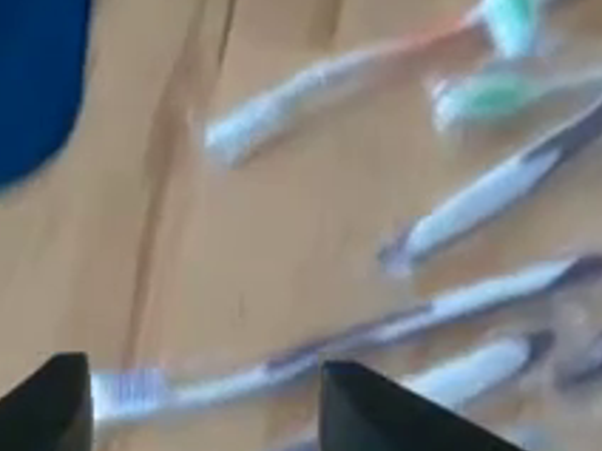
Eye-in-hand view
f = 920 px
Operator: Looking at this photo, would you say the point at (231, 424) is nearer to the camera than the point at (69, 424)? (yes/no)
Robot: no
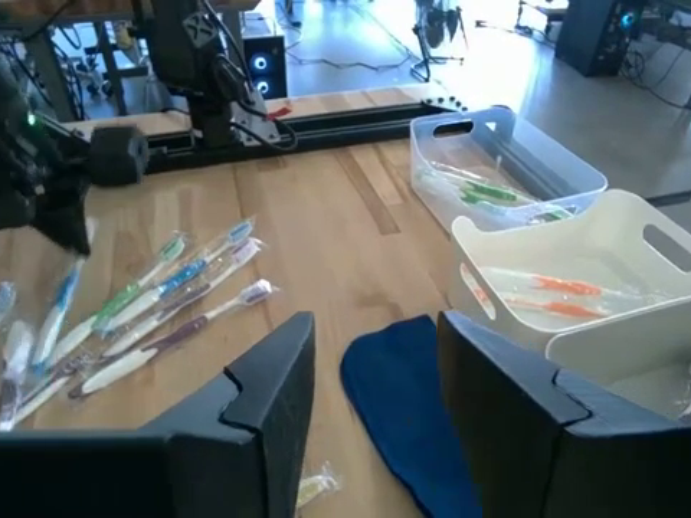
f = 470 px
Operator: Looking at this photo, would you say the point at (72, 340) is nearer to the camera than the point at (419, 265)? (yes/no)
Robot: yes
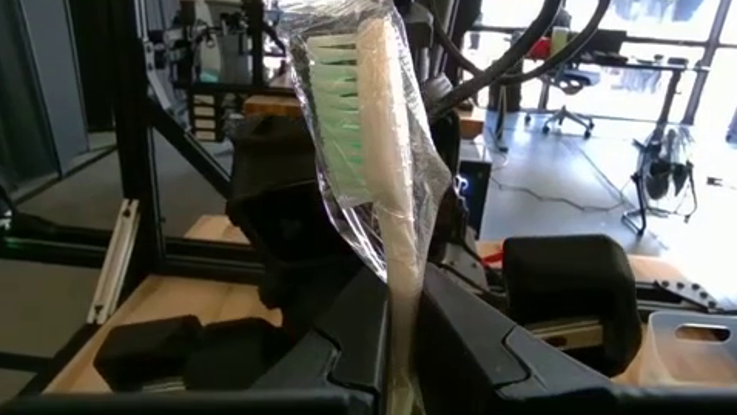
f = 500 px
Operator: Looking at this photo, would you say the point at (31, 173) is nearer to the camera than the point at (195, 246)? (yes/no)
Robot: no
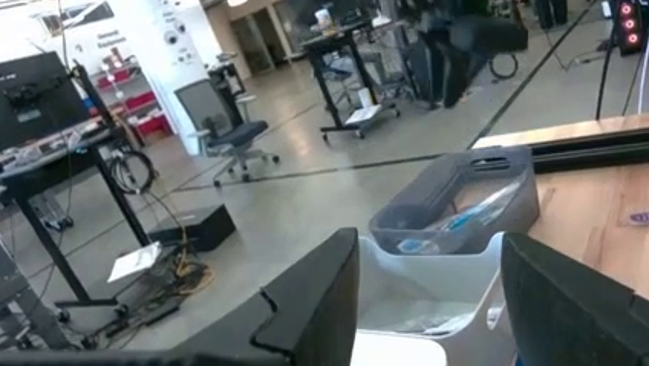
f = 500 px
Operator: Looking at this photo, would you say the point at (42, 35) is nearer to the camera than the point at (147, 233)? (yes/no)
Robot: no
